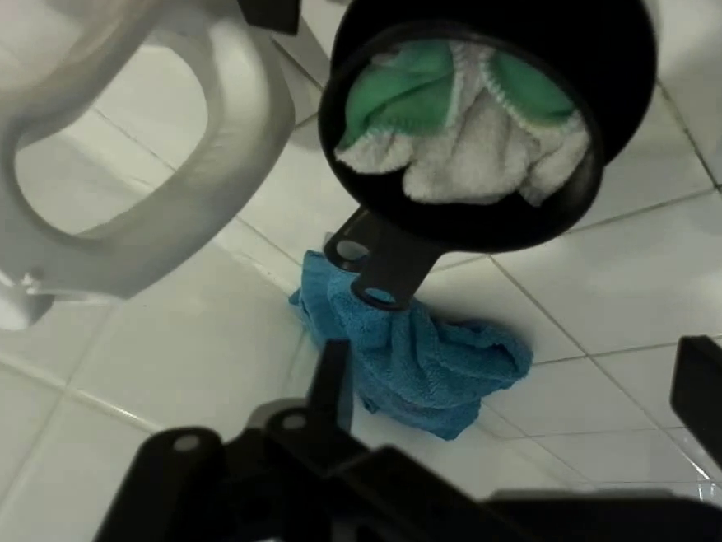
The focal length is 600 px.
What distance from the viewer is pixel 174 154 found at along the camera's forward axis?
321mm

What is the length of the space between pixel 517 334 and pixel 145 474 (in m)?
0.31

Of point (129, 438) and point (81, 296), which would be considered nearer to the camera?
point (81, 296)

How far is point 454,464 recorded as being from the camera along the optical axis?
0.49m

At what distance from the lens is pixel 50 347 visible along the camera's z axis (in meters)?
0.30

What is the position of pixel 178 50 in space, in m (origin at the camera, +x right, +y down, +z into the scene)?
(-0.059, -0.071, 0.202)

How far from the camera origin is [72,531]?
11.49 inches

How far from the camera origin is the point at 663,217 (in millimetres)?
261

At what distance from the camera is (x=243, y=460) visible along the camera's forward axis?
113mm

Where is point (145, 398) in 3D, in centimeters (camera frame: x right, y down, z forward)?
(-11.5, 6.8, 33.1)

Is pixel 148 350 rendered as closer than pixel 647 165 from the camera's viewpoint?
No

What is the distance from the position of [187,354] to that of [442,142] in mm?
235

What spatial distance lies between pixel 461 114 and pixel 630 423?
0.36m

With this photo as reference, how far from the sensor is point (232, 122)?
8.07 inches

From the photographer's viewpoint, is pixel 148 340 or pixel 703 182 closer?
pixel 703 182

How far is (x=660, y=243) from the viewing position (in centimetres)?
27.4

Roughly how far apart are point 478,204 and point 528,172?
0.066 ft
